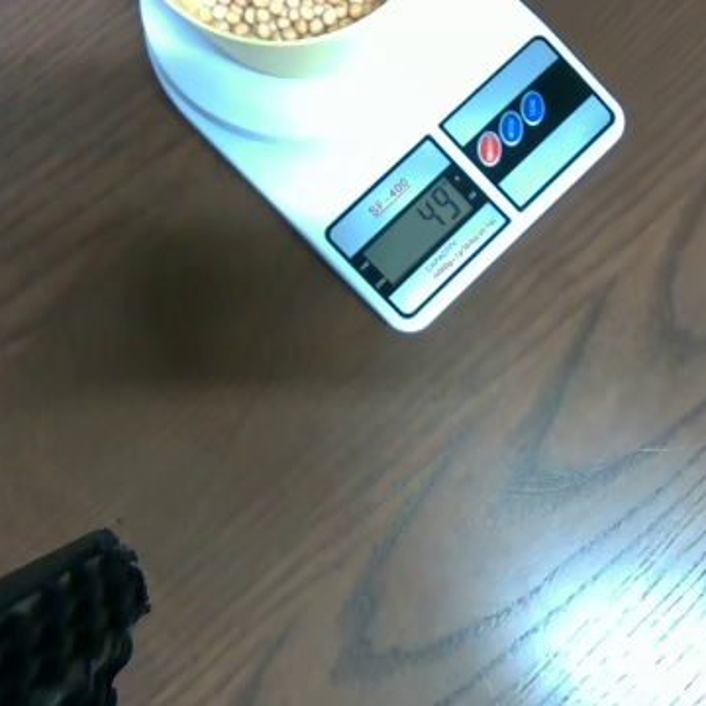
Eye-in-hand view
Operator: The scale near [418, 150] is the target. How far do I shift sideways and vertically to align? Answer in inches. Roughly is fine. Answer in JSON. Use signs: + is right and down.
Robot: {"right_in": 0, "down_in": -1}
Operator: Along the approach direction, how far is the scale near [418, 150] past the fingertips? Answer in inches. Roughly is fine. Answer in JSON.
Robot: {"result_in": 9}
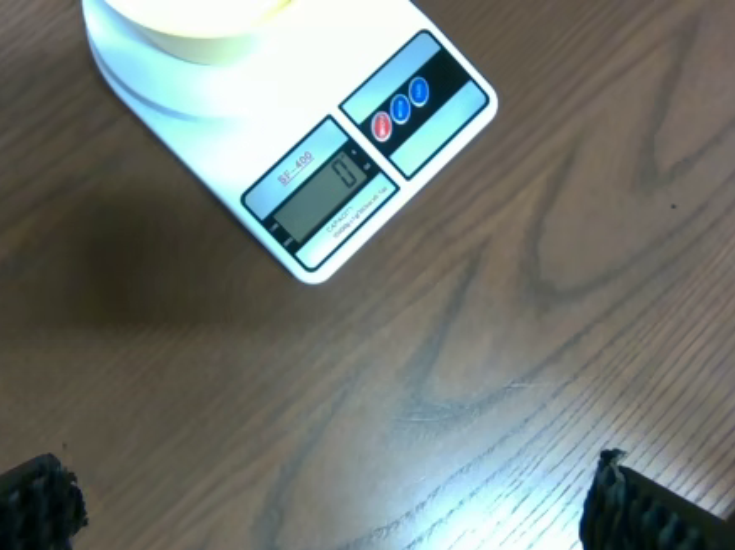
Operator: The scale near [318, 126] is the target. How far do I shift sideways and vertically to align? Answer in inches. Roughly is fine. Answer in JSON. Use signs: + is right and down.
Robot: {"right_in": 0, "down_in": -1}
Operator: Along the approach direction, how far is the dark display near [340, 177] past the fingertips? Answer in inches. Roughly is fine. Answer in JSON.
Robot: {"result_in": 9}
